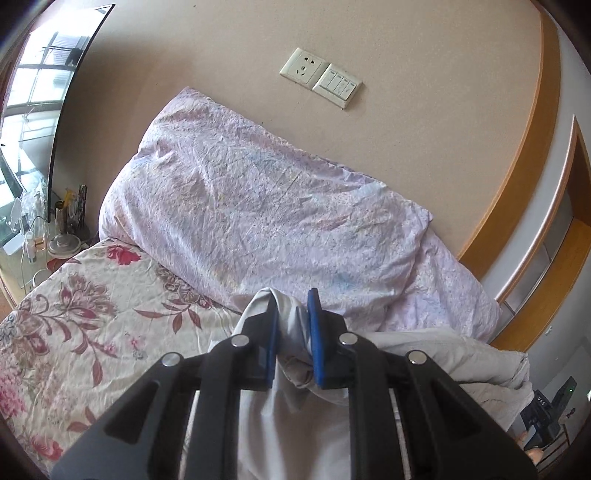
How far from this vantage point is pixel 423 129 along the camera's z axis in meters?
0.44

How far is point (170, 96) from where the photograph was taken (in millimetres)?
439

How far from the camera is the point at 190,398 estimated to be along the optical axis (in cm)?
6.0

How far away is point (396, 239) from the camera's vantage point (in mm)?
436

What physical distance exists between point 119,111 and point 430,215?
91.1cm

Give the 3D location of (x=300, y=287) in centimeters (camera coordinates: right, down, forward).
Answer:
(1.2, 8.3, 40.2)

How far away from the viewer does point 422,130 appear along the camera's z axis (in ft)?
1.45

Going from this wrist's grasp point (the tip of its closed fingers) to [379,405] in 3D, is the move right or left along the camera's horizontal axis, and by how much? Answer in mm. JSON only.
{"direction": "right", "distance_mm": 24}

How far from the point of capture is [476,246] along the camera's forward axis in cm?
52.9

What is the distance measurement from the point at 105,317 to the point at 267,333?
301 mm

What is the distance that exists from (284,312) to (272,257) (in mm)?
289

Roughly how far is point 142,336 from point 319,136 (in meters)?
0.51

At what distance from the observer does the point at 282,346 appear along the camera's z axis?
99mm

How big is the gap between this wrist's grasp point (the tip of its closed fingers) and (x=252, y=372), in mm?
64

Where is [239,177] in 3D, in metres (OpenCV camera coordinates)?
(-0.094, -0.112, 0.378)

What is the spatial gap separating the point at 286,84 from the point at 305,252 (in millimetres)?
378

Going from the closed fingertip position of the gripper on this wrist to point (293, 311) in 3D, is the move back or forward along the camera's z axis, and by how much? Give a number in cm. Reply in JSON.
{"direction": "back", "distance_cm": 2.0}

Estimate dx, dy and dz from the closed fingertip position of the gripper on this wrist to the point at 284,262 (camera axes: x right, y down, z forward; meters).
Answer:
(-0.016, 0.003, 0.268)

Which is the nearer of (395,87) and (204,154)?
(204,154)

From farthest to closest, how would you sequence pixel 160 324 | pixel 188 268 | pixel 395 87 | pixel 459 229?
pixel 459 229 > pixel 395 87 > pixel 188 268 > pixel 160 324

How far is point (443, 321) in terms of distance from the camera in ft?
1.46

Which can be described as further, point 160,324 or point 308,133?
point 308,133

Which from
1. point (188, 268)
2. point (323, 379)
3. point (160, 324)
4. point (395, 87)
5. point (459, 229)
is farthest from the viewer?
point (459, 229)

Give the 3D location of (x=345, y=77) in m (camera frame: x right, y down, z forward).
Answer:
(0.116, -0.369, 0.406)

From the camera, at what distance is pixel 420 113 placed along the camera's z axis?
426mm

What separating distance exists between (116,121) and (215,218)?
515mm

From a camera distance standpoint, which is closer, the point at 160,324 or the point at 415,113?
the point at 160,324
